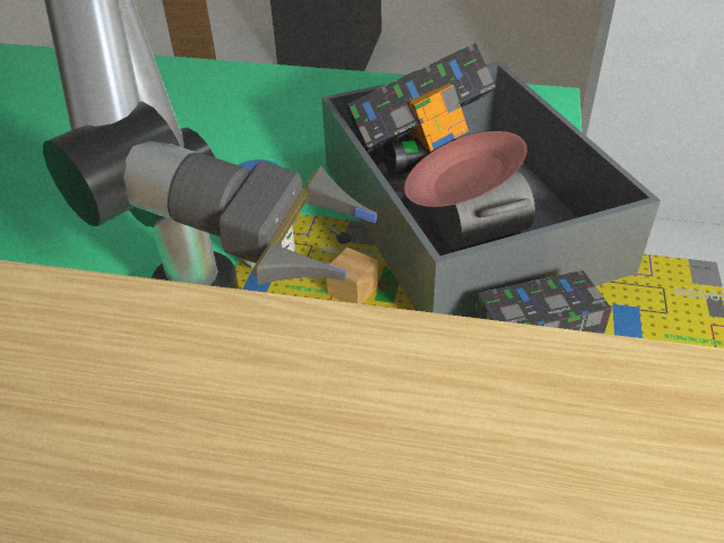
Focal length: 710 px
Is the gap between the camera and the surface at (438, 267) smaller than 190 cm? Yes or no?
Yes.

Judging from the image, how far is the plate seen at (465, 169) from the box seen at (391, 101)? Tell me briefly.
Roughly 14.0 cm.

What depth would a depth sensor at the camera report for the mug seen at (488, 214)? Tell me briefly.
Roughly 89.1 cm.

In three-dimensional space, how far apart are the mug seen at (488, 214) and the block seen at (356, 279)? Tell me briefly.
Around 18.8 cm.

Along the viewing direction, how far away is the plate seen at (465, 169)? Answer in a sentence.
Its depth is about 94.2 cm.

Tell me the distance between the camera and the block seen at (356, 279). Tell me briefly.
Approximately 86.3 cm.

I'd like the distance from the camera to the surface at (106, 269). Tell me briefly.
Approximately 96.3 cm.

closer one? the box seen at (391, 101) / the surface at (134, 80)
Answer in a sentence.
The nearer one is the surface at (134, 80).

